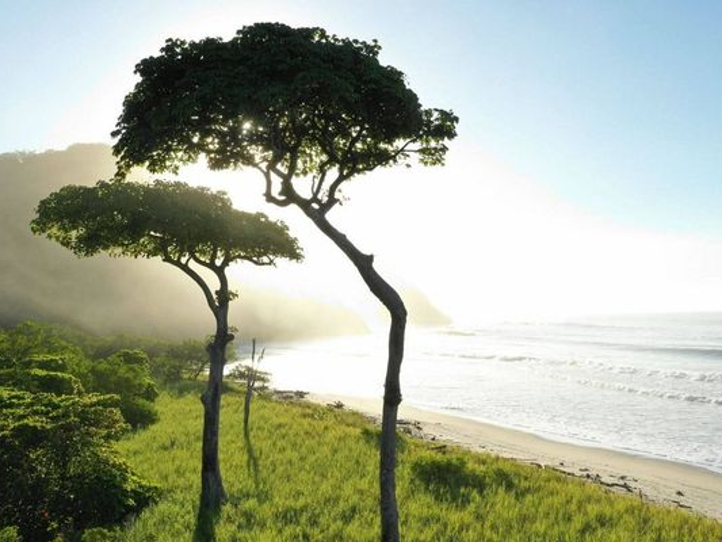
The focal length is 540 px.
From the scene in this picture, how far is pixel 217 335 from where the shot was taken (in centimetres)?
1492

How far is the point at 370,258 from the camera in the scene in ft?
31.7

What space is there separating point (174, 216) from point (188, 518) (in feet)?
25.0

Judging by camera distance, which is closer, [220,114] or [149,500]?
[220,114]

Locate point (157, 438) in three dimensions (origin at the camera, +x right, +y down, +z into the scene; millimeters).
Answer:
(-8601, 7070, 22796)

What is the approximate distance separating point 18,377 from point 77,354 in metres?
12.9

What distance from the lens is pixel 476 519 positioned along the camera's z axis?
14549mm

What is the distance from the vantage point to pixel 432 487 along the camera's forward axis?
684 inches

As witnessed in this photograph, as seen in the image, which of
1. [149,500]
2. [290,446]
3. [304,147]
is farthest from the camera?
[290,446]

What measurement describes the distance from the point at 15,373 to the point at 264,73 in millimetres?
17897

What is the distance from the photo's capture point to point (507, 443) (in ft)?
113

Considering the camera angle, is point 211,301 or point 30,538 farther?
point 211,301

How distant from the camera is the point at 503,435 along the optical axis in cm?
3658

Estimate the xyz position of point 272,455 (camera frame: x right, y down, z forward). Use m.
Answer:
(-3.39, 7.09, 20.79)

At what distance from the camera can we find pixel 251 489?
15843 mm

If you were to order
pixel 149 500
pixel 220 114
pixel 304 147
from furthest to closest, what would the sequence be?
pixel 149 500
pixel 304 147
pixel 220 114

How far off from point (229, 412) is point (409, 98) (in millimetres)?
26978

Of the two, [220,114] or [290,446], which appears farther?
[290,446]

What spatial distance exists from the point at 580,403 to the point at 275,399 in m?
27.1

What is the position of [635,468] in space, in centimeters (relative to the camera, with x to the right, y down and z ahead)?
(1463, 1049, 2939)

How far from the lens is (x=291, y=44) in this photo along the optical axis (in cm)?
875

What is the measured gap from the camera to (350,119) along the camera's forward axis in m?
10.3

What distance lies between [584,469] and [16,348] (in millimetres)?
29608
